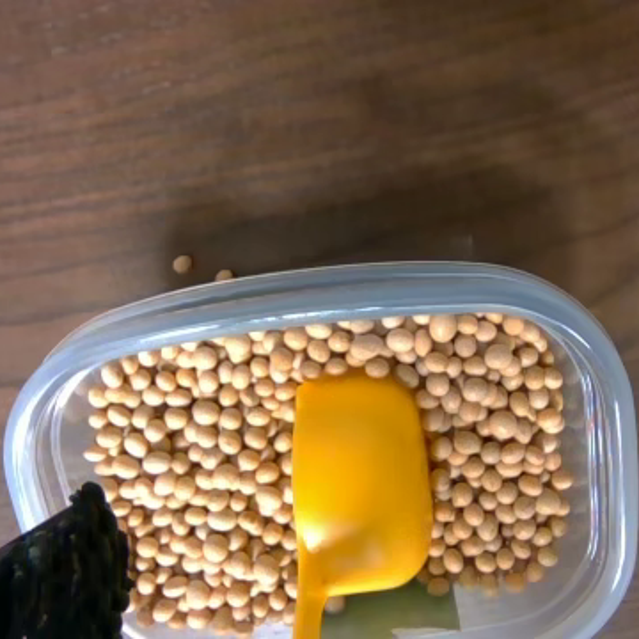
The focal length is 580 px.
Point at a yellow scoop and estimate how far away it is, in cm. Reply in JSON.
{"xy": [362, 494], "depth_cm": 15.1}
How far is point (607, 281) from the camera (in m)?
0.210
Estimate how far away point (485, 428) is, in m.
0.166
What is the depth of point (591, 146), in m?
0.198
